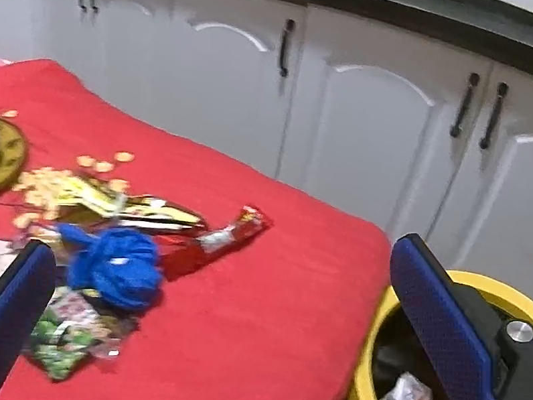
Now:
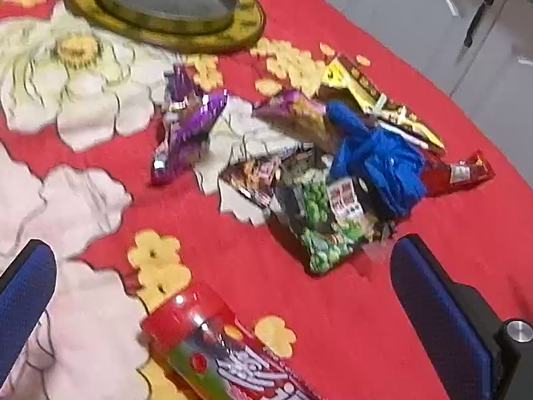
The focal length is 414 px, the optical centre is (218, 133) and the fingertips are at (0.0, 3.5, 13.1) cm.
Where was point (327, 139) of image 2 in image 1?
[68, 256]
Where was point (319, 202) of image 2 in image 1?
[52, 320]
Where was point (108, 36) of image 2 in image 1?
out of view
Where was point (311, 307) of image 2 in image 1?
out of view
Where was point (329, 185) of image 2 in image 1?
[54, 303]
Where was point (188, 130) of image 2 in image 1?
out of view
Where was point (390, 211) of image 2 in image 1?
[122, 308]
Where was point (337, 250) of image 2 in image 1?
[70, 357]
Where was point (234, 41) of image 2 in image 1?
out of view
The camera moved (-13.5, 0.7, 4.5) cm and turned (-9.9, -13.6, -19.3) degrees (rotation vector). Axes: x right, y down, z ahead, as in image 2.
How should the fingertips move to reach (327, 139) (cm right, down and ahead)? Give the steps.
Match in image 1: (68, 256)
Lens distortion: too large to triangulate
Estimated depth ~ 27.9 cm
Right of the camera ~ 7.6 cm
Down from the camera ~ 0.5 cm
From the fingertips = (right, down, depth) - fingertips = (7.6, 0.5, 27.9) - (0.0, 3.5, 13.1) = (7.6, -3.0, 14.8) cm
Between the fingers? no
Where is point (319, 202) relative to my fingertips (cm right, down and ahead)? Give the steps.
Match in image 1: (52, 320)
Lens distortion: too large to triangulate
Estimated depth ~ 22.8 cm
Right of the camera ~ 5.8 cm
Down from the camera ~ 4.0 cm
From the fingertips = (right, down, depth) - fingertips = (5.8, 4.0, 22.8) - (0.0, 3.5, 13.1) = (5.8, 0.5, 9.7) cm
Between the fingers? no
